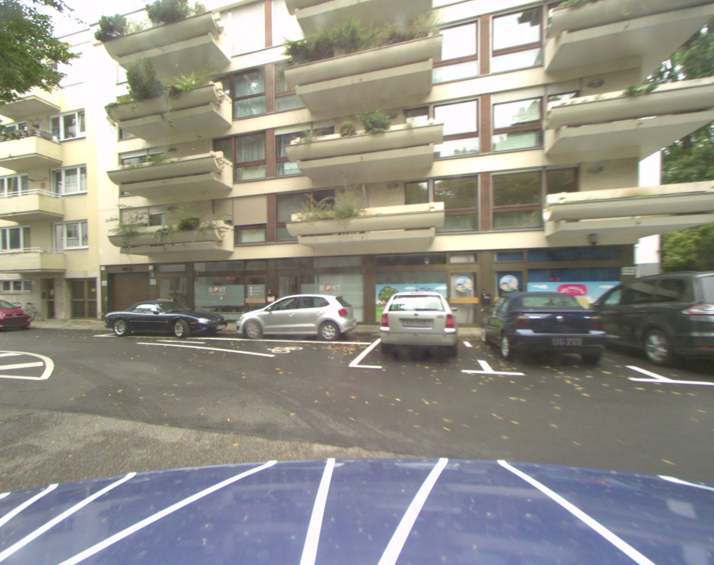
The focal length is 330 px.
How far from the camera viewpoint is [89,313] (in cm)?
1647

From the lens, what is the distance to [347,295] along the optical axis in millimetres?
13413

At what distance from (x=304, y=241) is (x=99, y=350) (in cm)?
717

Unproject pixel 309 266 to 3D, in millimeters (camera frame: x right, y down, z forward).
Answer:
(-2630, -857, 17992)

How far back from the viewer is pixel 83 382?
586 cm

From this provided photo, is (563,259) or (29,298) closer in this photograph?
(563,259)

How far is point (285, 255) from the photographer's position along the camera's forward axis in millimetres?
13753

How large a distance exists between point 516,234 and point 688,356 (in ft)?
22.0

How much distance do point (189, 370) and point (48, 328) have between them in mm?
13920

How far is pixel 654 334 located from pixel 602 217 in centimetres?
449

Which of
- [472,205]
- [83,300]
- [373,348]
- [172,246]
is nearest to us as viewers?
[373,348]

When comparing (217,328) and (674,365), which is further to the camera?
(217,328)

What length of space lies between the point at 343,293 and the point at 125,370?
8.17 meters

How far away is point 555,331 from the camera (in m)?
6.36

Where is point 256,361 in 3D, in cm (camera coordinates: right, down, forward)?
(-234, 183, 745)

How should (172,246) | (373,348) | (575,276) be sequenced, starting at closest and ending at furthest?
(373,348) < (575,276) < (172,246)

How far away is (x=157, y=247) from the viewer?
13454mm

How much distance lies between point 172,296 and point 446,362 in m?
14.4

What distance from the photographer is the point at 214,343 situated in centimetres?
1019

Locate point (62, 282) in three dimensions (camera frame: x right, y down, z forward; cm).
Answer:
(-1562, 0, 1644)

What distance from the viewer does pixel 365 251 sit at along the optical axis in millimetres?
13065

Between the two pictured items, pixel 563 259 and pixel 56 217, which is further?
pixel 56 217

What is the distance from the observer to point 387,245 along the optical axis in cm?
1239
